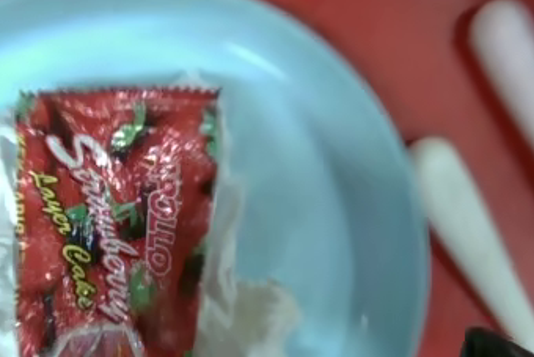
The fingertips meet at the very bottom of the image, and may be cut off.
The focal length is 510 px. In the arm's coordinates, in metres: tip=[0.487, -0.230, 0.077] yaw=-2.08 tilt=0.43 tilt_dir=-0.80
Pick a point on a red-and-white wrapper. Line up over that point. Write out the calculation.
Red-and-white wrapper: pixel (110, 250)
Where the gripper would land: (190, 291)
Error right in the picture ≈ -0.021 m
Error up in the picture ≈ 0.011 m
Picture right, in the arm's axes = (cos(yaw), sin(yaw)) = (cos(-2.08), sin(-2.08)) = (-0.487, -0.873)
Picture up, in the arm's axes = (-sin(yaw), cos(yaw)) = (0.873, -0.487)
Move = error right · picture right + error up · picture up = -0.021 · (-0.487, -0.873) + 0.011 · (0.873, -0.487) = (0.020, 0.013) m
New position = tip + move = (0.487, -0.230) + (0.020, 0.013) = (0.507, -0.217) m
Length of the move = √(0.020² + 0.013²) = 0.024 m
Already lined up (within 0.02 m)? 0.024 ≥ 0.02, so no
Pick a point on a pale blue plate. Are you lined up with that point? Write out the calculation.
Pale blue plate: pixel (322, 158)
Where the gripper would land: (190, 291)
Error right in the picture ≈ 0.047 m
Error up in the picture ≈ 0.035 m
Picture right, in the arm's axes = (cos(yaw), sin(yaw)) = (cos(-2.08), sin(-2.08)) = (-0.487, -0.873)
Picture up, in the arm's axes = (-sin(yaw), cos(yaw)) = (0.873, -0.487)
Move = error right · picture right + error up · picture up = 0.047 · (-0.487, -0.873) + 0.035 · (0.873, -0.487) = (0.008, -0.058) m
New position = tip + move = (0.487, -0.230) + (0.008, -0.058) = (0.495, -0.288) m
Length of the move = √(0.008² + (-0.058)²) = 0.059 m
Lined up (within 0.02 m)? 0.059 ≥ 0.02, so no
